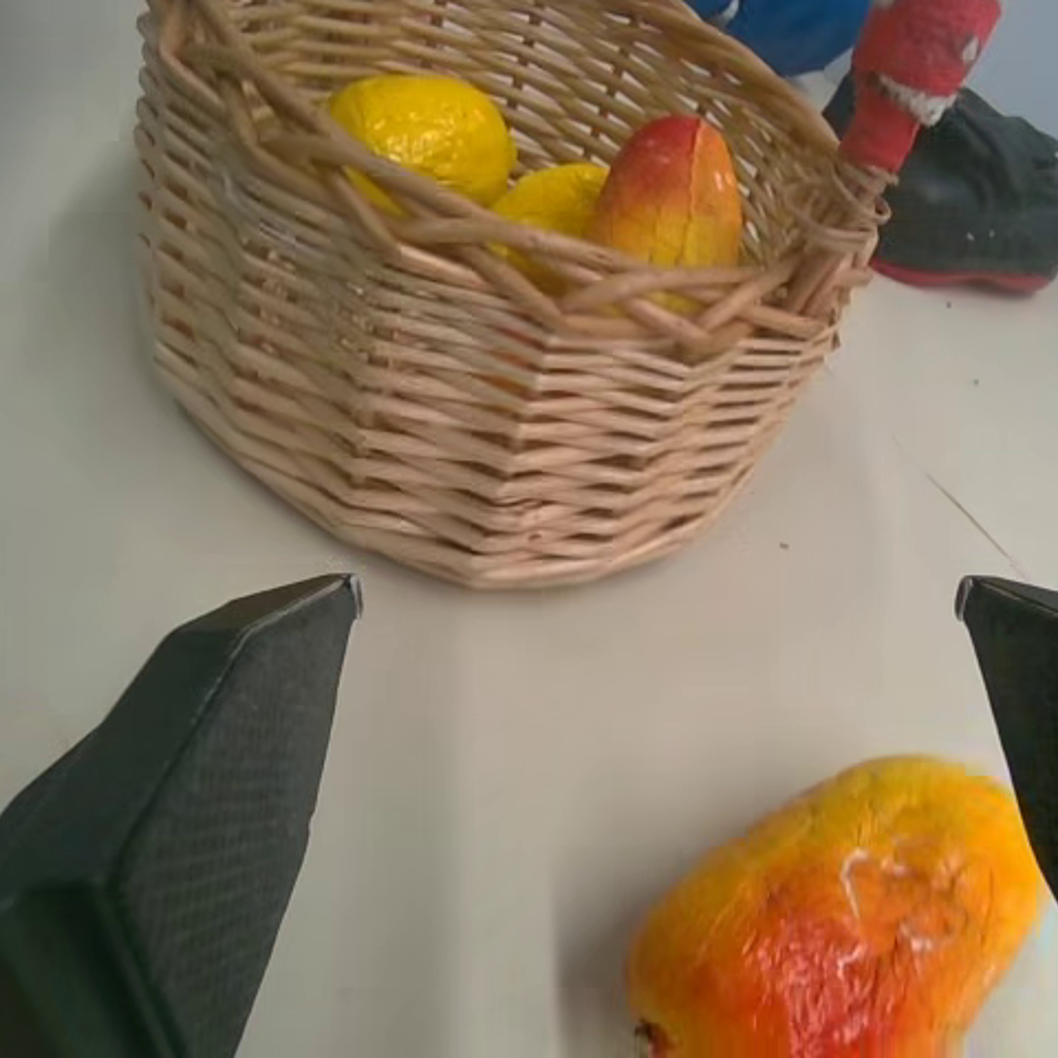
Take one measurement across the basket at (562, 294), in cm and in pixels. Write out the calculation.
Actual span ≈ 17.6 cm
Opposite edges: (146, 294), (847, 294)
Span in the image = 847 − 146 = 701 px
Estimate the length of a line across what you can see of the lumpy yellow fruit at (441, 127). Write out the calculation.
Actual span ≈ 5.9 cm
Opposite edges: (350, 84), (513, 162)
Span in the image = √((513 − 350)² + (162 − 84)²) = 181 px
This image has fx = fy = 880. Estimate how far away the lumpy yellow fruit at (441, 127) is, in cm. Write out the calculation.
Distance from the camera = focal length × actual span ÷ span in the image = 880 × 5.9 ÷ 181 = 28.7 cm
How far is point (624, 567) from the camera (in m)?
0.252
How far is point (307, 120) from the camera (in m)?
0.163
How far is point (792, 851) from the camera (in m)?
0.173
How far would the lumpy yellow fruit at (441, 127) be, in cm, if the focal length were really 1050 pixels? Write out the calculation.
Distance from the camera = focal length × actual span ÷ span in the image = 1050 × 5.9 ÷ 181 = 34.2 cm
